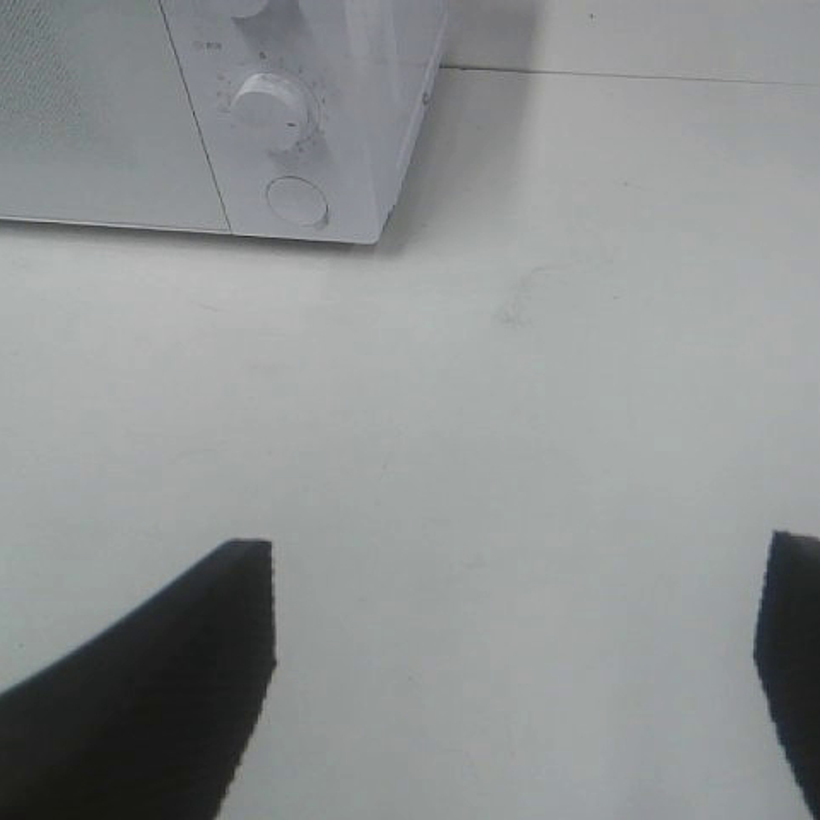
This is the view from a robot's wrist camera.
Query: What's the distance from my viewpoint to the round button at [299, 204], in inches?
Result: Approx. 20.0 inches.
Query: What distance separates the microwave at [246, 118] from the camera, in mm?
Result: Approx. 447 millimeters.
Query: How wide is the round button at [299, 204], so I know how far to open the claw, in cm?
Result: Approx. 3.7 centimeters.
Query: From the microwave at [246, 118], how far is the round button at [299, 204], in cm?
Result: Approx. 6.9 centimeters.
